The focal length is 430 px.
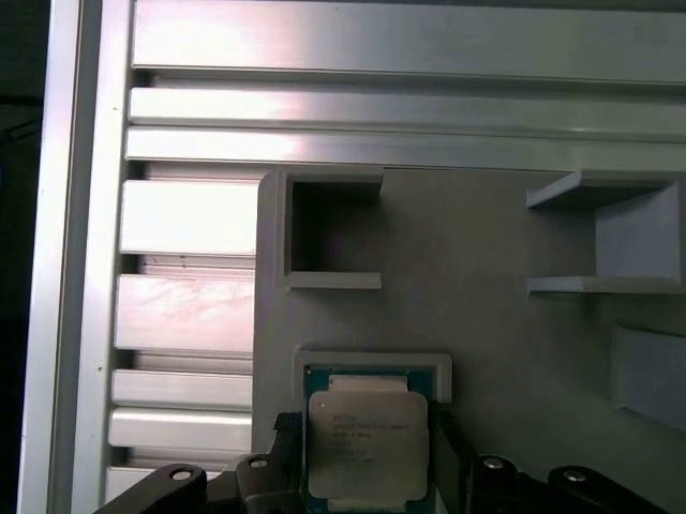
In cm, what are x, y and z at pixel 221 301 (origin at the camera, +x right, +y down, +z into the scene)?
(-4.9, 1.7, 17.6)

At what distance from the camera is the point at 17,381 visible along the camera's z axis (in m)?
0.980

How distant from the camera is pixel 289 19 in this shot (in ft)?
0.593

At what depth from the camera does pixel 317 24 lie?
7.10 inches

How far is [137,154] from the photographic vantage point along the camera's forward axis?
0.180 metres

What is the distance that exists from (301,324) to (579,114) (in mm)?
145

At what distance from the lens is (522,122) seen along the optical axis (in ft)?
0.583

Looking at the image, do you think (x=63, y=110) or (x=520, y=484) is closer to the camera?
(x=520, y=484)

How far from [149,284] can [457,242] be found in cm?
12.7

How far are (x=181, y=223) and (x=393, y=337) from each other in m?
0.099

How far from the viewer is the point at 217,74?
18.2cm

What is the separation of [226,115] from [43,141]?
7.9cm

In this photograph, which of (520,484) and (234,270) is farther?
(234,270)

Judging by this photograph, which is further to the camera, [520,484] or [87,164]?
[87,164]

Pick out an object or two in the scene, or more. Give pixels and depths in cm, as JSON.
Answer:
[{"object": "cpu", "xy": [366, 450], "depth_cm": 14.9}]

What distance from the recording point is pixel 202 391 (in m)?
0.175

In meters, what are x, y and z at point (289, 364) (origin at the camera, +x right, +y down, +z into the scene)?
(-0.020, 0.040, 0.166)

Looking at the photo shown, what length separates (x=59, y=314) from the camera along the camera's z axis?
176 millimetres
